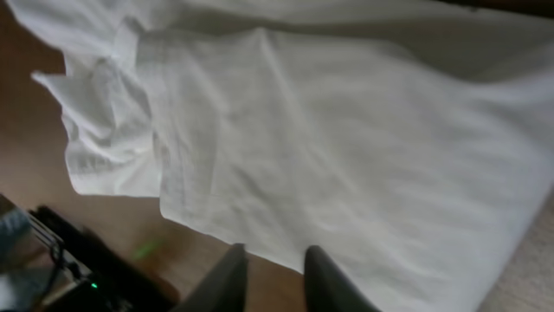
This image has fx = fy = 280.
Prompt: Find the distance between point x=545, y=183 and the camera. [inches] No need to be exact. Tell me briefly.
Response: About 5 in from the camera.

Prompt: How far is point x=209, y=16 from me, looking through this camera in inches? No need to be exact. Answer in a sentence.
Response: That's 8 in.

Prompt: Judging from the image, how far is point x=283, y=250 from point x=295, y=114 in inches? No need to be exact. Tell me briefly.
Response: Just about 5 in.

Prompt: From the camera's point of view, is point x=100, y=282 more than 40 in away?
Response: nope

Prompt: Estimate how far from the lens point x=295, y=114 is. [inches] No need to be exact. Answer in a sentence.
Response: The camera is 7 in from point x=295, y=114.

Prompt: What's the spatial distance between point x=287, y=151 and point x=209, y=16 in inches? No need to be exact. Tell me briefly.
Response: Straight line: 4 in.

